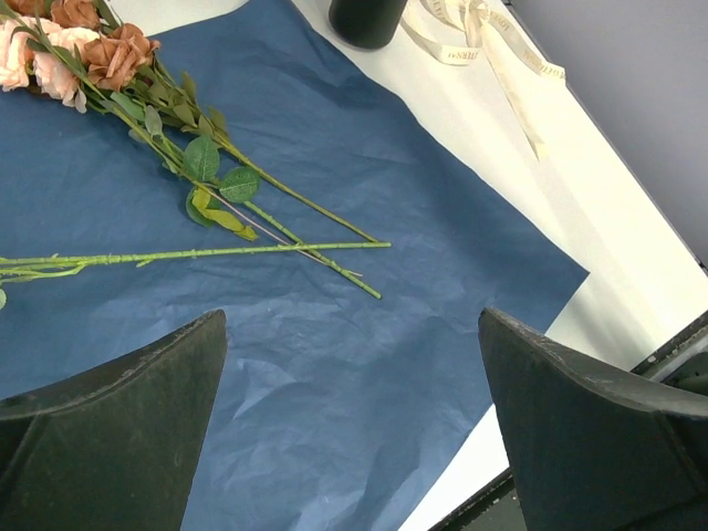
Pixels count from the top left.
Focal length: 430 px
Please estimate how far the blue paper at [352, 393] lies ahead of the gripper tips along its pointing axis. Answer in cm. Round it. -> 8 cm
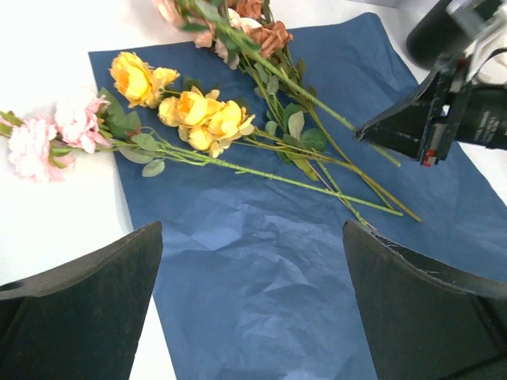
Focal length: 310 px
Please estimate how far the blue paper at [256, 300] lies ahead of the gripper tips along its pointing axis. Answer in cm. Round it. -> 5 cm
